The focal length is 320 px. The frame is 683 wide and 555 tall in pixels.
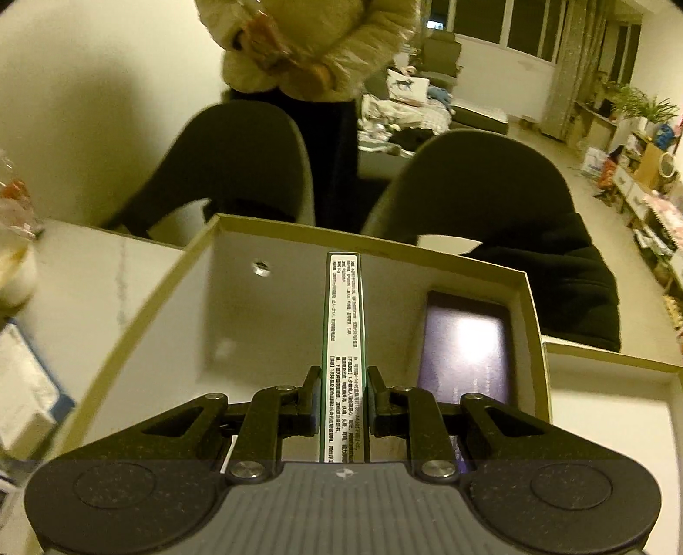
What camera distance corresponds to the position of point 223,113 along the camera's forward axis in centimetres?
61.9

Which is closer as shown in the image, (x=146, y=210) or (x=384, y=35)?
(x=384, y=35)

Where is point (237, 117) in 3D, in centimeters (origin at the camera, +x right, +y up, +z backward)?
(-21.9, 34.3, -61.4)

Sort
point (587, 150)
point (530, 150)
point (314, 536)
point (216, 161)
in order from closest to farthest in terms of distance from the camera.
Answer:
point (314, 536)
point (530, 150)
point (216, 161)
point (587, 150)

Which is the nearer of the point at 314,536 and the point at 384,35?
the point at 314,536

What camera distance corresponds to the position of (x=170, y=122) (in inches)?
33.62

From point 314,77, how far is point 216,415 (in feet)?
2.155

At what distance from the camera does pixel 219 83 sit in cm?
100.1

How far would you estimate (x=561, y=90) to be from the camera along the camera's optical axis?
2976mm

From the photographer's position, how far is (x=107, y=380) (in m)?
0.150

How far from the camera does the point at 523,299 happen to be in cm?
20.2

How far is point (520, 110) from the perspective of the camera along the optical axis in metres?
3.437

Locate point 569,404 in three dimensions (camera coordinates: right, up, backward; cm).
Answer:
(21.5, -11.5, -23.5)

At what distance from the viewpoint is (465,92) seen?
3523mm

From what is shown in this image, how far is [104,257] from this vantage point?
1.197 ft

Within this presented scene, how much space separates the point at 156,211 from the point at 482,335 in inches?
31.02

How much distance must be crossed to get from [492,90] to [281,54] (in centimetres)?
407.6

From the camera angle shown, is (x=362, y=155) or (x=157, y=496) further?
(x=362, y=155)

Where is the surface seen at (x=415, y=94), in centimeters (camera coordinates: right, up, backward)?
(59.2, 149.8, -232.2)

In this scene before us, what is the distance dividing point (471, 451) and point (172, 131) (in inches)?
44.05

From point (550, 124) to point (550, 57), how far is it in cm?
97.8

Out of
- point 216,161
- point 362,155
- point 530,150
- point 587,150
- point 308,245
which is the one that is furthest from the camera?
point 587,150

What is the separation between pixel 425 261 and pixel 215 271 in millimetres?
169
